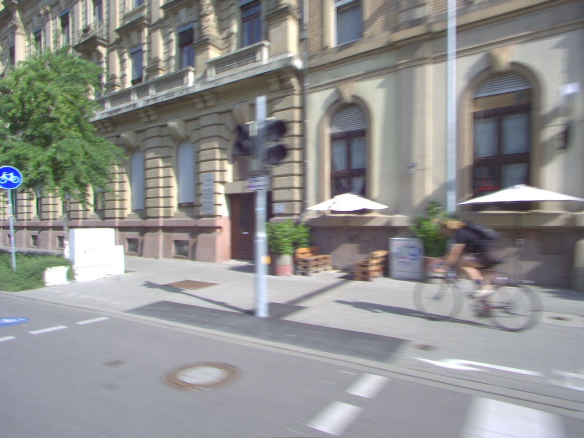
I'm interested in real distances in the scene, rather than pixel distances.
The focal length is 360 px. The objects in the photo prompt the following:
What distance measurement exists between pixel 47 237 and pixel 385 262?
2017cm

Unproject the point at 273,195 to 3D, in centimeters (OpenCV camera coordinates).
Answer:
(-87, -102, 1650)

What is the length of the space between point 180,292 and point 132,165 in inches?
444

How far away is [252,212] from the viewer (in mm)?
13515

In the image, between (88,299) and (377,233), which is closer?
(88,299)

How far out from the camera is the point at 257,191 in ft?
20.0

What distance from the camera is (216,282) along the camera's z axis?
31.2 feet

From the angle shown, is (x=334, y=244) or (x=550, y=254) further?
(x=334, y=244)

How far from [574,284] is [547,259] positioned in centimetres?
70

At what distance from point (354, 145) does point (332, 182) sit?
131 cm

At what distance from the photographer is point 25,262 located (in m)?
10.5

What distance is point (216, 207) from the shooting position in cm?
1362

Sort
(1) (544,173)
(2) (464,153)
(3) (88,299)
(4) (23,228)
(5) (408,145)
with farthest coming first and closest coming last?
(4) (23,228) → (5) (408,145) → (2) (464,153) → (1) (544,173) → (3) (88,299)

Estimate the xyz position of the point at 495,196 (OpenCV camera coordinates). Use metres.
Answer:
(4.53, -0.47, 7.96)

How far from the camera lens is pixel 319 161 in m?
11.4

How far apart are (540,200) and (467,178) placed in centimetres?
202

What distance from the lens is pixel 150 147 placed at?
1591 cm

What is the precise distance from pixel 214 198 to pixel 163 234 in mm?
3412

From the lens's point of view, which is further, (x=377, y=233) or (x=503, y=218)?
(x=377, y=233)

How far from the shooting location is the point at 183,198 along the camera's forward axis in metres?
15.4

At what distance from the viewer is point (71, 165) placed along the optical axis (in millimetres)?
10783

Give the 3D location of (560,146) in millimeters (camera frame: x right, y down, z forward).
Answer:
(6015, -1551, 7977)

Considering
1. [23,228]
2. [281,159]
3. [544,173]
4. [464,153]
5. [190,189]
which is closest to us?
[281,159]
